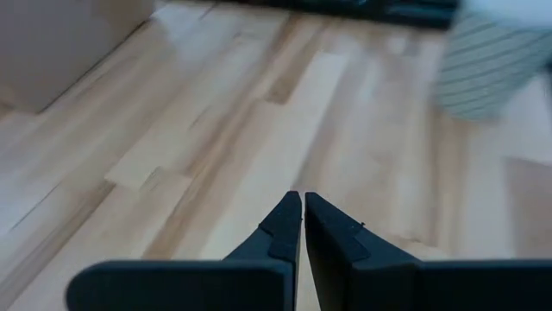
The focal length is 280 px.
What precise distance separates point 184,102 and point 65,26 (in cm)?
16.7

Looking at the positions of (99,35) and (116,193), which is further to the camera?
(99,35)

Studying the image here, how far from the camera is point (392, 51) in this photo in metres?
0.38

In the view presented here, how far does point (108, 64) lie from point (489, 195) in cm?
48.4

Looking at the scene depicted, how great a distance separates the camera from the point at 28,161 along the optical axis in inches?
11.47

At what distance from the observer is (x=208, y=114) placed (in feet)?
1.06

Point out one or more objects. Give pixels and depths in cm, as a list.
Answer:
- striped mug (492, 64): 23.6 cm

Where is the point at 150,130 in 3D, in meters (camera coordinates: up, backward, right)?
(0.030, -0.312, -0.143)

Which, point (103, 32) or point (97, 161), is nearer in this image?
point (97, 161)

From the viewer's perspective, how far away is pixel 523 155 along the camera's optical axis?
0.869 ft

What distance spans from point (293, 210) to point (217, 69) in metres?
0.33

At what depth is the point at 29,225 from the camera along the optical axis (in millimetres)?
246

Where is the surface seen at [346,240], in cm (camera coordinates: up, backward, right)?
(-2.0, -6.7, 1.6)

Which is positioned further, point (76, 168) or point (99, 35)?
point (99, 35)

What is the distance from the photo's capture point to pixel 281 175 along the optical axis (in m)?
0.27

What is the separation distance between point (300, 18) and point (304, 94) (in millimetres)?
187

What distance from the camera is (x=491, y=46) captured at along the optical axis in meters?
0.23

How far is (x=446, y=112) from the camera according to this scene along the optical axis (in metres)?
0.30
